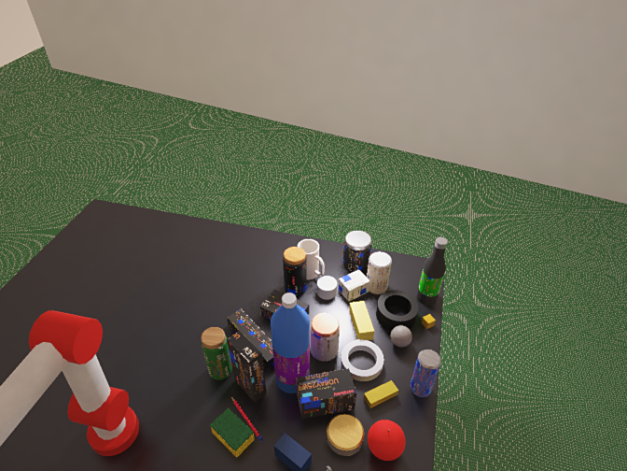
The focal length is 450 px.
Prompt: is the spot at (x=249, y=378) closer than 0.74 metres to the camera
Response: No.

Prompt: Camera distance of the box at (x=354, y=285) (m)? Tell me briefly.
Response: From the viewpoint of this photo, the box at (x=354, y=285) is 1.34 metres away.

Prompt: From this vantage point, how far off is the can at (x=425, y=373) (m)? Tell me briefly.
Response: The z-distance from the camera to the can at (x=425, y=373) is 1.06 metres.

